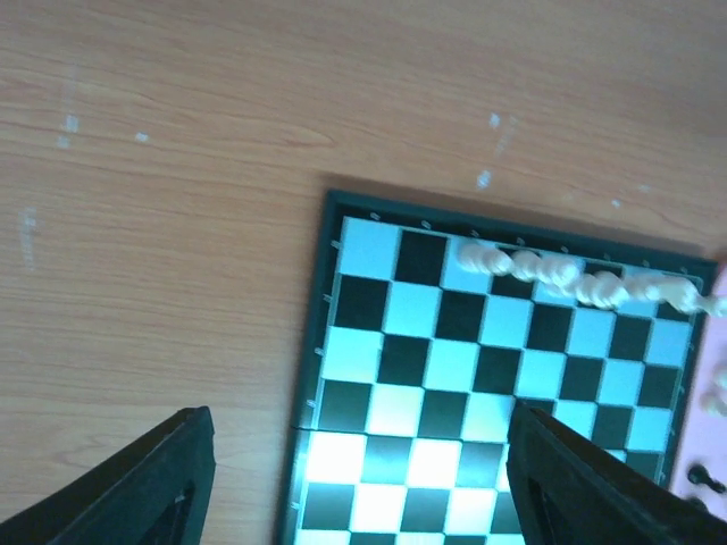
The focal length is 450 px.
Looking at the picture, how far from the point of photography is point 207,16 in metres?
0.24

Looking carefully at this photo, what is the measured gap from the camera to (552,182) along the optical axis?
29.6 cm

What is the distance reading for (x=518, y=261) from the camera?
27.0 centimetres

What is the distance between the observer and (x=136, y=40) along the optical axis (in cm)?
23.9

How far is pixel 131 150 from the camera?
0.24 meters

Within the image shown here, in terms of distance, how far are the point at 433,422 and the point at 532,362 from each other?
0.07 m

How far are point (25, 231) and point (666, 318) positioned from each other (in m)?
0.40

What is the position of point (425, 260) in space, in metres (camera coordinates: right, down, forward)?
(0.040, -0.009, 0.267)

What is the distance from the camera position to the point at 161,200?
0.25 metres

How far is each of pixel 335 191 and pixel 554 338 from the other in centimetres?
17.1

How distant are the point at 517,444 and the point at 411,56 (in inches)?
9.66

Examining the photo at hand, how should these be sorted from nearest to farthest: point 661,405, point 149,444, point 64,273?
point 149,444 < point 64,273 < point 661,405

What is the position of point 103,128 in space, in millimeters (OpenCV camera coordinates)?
(-140, -80, 241)

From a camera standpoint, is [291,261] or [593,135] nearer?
[291,261]

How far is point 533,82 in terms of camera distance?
0.29m

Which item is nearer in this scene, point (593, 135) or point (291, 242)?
point (291, 242)

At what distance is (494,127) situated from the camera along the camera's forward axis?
11.18 inches
